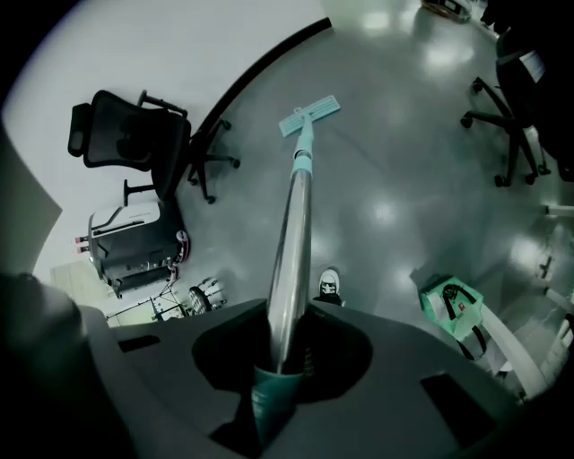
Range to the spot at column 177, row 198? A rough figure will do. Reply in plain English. It's roughly 1441 mm from the lens.
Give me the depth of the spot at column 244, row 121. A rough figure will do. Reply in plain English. Around 851 mm.
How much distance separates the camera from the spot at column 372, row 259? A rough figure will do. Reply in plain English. The depth is 617 mm.
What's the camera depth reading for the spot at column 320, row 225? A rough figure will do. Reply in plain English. 718 mm, roughly.
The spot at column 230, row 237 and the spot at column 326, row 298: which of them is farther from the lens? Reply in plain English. My answer is the spot at column 230, row 237.
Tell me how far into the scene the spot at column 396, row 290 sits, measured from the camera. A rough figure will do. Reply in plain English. About 568 mm from the camera.
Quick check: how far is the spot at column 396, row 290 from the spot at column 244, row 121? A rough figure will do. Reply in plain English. About 1491 mm apart.
